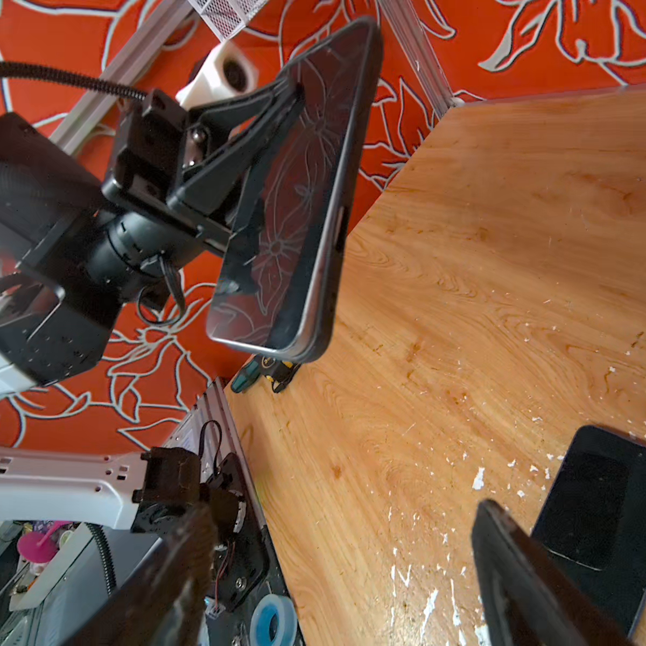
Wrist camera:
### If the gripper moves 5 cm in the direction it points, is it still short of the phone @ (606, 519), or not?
Yes

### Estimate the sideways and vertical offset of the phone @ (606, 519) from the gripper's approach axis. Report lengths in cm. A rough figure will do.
Right by 19 cm, down by 16 cm

